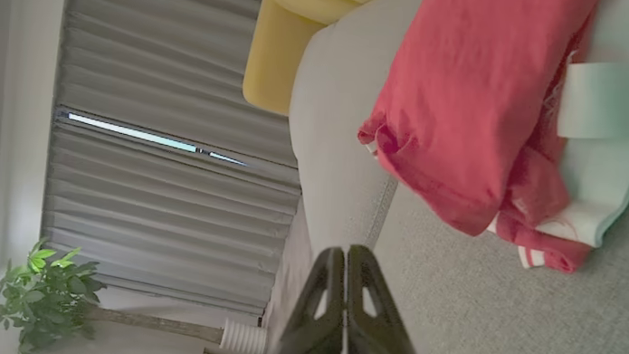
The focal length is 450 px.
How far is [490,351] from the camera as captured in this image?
0.647 ft

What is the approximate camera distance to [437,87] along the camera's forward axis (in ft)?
0.655

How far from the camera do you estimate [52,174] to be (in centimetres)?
378.0

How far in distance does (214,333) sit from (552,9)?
12.103 feet

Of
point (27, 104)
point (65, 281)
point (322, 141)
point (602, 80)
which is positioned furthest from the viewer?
point (27, 104)

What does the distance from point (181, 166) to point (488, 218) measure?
3.825m

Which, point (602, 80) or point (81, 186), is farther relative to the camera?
point (81, 186)

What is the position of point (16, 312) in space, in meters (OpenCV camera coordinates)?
(-2.118, 0.968, 3.172)

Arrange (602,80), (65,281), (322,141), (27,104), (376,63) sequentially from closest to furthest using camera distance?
(602,80) < (376,63) < (322,141) < (65,281) < (27,104)

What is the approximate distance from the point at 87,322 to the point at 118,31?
2.237 metres

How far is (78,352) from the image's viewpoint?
323.2 cm

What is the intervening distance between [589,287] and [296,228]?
11.485ft

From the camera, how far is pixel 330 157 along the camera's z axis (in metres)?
0.833

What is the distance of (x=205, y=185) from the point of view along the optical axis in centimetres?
386.0

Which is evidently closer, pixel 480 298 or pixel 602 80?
pixel 602 80

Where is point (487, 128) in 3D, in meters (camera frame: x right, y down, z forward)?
(0.065, -0.018, 0.168)

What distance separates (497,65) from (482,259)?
0.103 meters

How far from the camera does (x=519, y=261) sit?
0.199m

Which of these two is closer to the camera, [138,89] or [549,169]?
[549,169]

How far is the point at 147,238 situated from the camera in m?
3.964

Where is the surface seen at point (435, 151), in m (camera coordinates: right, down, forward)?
(0.056, -0.011, 0.204)

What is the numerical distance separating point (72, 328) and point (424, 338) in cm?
360.3

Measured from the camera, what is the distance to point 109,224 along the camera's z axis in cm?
391.4
